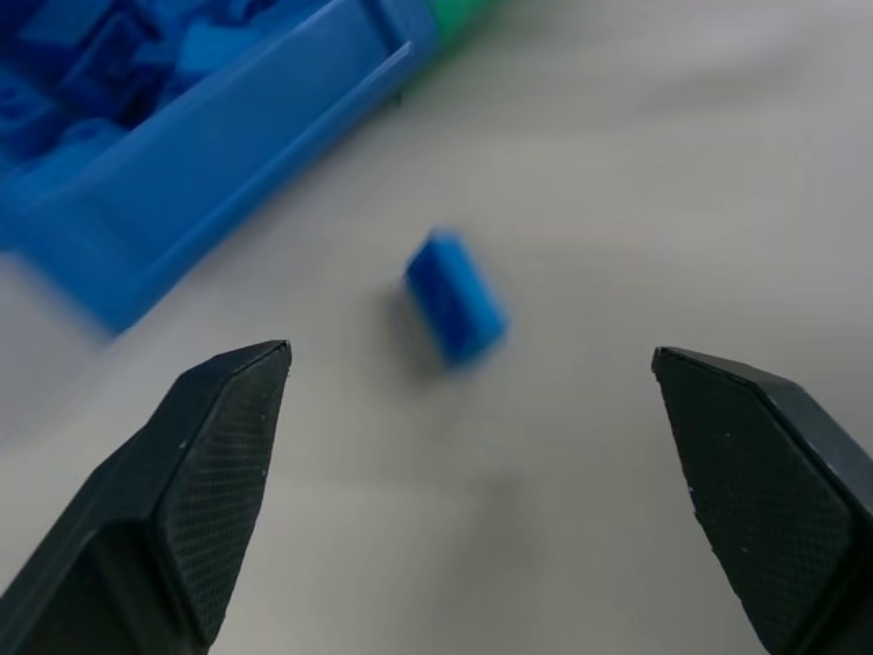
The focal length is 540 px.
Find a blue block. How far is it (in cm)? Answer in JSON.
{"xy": [457, 299], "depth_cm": 14.0}
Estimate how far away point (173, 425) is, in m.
0.07
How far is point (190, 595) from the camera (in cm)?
6.1
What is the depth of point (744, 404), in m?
0.07
